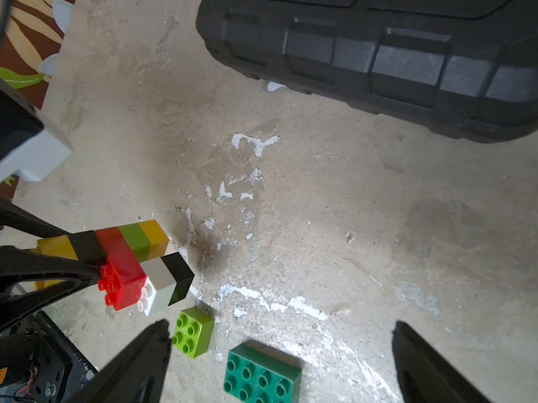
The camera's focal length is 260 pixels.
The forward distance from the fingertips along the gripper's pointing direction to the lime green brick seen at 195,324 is 0.106m.
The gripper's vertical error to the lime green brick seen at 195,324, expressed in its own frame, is 0.132m down.
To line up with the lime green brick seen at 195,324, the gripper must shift left.
